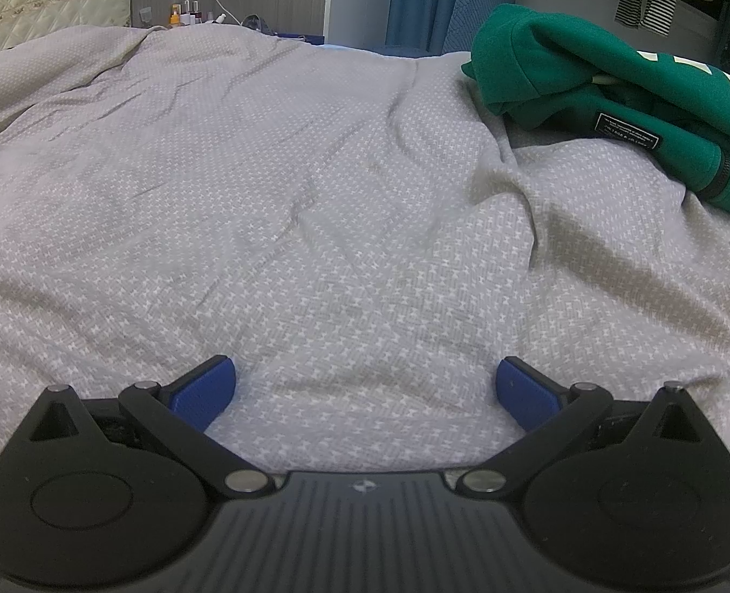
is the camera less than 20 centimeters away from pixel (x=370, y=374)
Yes
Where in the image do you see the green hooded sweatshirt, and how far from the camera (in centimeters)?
(x=632, y=112), 24.3 centimeters
